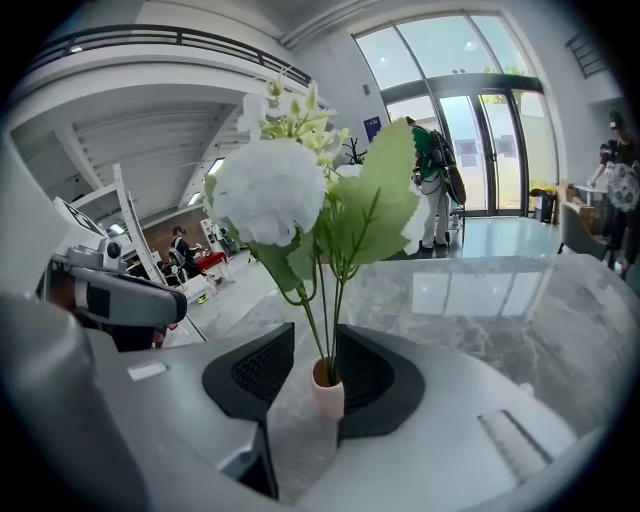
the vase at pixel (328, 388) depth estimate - 3.9 in
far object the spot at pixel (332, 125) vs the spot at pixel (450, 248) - the spot at pixel (332, 125)
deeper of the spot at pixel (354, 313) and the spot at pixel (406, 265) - the spot at pixel (406, 265)
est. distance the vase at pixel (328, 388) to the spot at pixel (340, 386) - 0.4 in
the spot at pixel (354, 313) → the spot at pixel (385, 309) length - 2.7 in
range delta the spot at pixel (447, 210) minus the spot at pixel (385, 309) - 48.8 in
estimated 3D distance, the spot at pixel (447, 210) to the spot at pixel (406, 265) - 73.4 in
